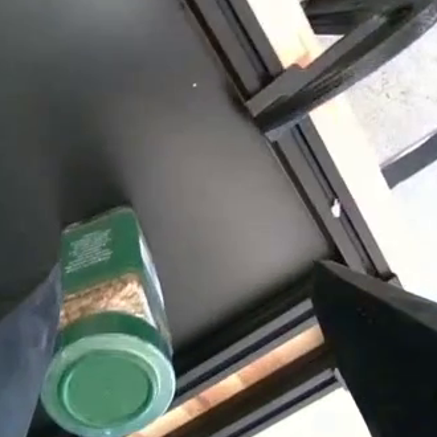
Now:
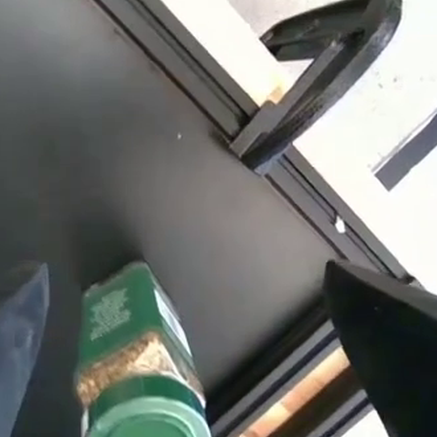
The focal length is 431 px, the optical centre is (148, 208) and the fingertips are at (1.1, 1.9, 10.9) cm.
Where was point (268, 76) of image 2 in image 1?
[298, 41]
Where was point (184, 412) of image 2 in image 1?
[153, 356]
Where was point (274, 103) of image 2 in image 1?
[301, 68]
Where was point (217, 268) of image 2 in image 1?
[203, 229]
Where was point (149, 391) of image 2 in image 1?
[121, 329]
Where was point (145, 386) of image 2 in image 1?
[117, 323]
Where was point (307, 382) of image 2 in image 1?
[269, 358]
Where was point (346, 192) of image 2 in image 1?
[349, 177]
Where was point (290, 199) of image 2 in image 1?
[292, 172]
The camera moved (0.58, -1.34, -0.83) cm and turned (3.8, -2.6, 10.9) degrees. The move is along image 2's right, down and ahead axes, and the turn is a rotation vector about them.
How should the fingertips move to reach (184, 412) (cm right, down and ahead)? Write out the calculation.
Match in image 1: (153, 356)
Lens distortion: small
With the camera's turn undone = (153, 356) rotated by (-3.8, 2.6, -10.9) degrees = (204, 383)
Disparity in y = 383 - 412 = -29 px
Pixels from centre = 383 - 208 = 175 px
Depth = (focal length × move down - pixels from centre × move ahead) / disparity = (431 × (-1.34) - 175 × (-0.83)) / (-29) = (-577.54 - (-145.25)) / (-29) = -432.29 / (-29) = 14.9 cm
Right of the camera = (x - centre x) × depth / focal length = (184 - 148) × 14.9 / 431 = 1.2 cm
Down from the camera = (y - centre y) × depth / focal length = (412 - 208) × 14.9 / 431 = 7.1 cm
Offset = (right, down, depth) - fingertips = (1.2, 7.1, 14.9) - (1.1, 1.9, 10.9) = (0.1, 5.2, 4.0) cm
Would closing now pinch that exact spot? no
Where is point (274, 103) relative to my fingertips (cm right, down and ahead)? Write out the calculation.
Match in image 1: (301, 68)
Lens distortion: small
With the camera's turn undone = (301, 68) rotated by (-3.8, 2.6, -10.9) degrees = (293, 69)
Disparity in y = 69 - 103 = -34 px
Pixels from centre = 69 - 208 = -139 px
Depth = (focal length × move down - pixels from centre × move ahead) / disparity = (431 × (-1.34) - (-139) × (-0.83)) / (-34) = (-577.54 - 115.37) / (-34) = -692.91 / (-34) = 20.4 cm
Right of the camera = (x - centre x) × depth / focal length = (274 - 148) × 20.4 / 431 = 6.0 cm
Down from the camera = (y - centre y) × depth / focal length = (103 - 208) × 20.4 / 431 = -5.0 cm
Offset = (right, down, depth) - fingertips = (6.0, -5.0, 20.4) - (1.1, 1.9, 10.9) = (4.9, -6.9, 9.5) cm
Would closing now pinch that exact spot? no
